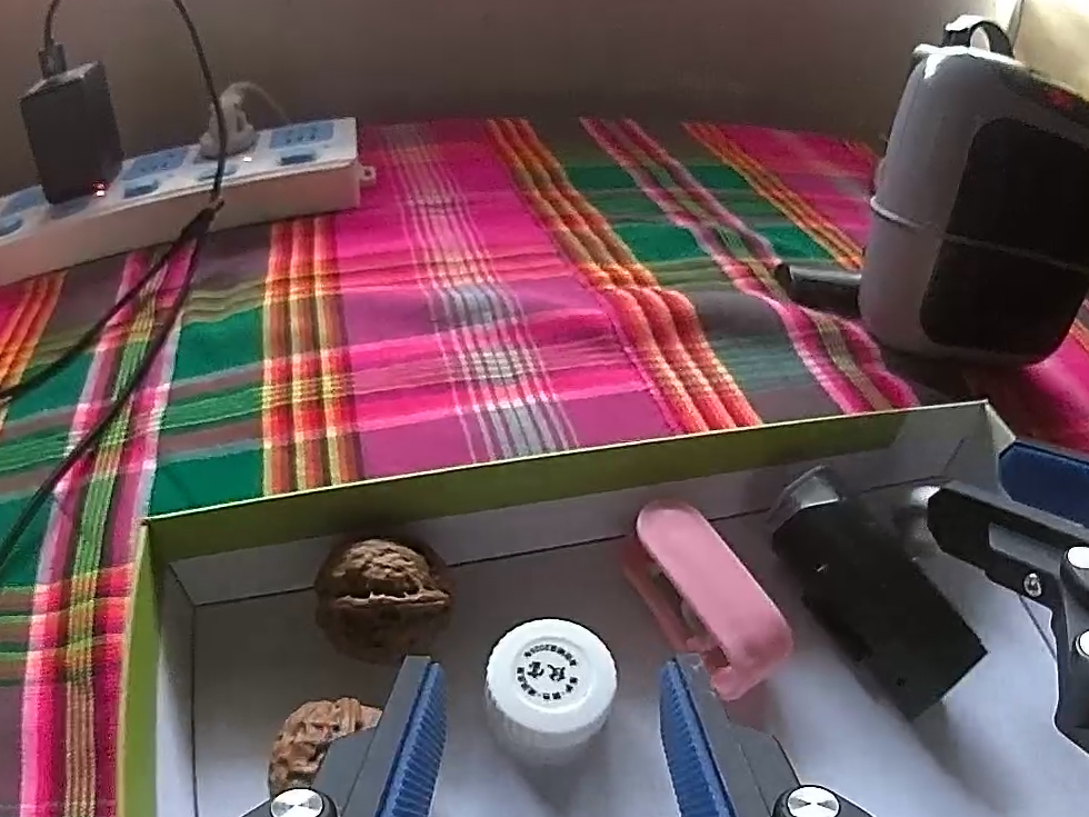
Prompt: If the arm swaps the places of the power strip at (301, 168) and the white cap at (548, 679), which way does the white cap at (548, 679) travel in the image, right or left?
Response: left

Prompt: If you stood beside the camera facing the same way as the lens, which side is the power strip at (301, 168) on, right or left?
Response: left

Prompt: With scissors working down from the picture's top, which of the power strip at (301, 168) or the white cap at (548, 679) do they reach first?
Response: the power strip

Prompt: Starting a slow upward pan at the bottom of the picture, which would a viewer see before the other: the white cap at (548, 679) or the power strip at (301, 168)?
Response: the white cap

